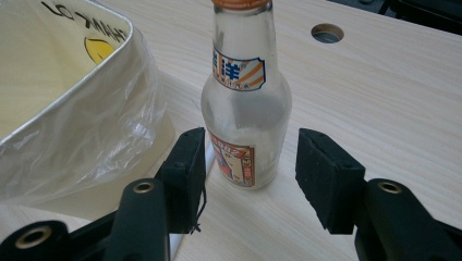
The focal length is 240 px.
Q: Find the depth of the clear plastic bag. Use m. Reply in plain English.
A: It's about 0.155m away.
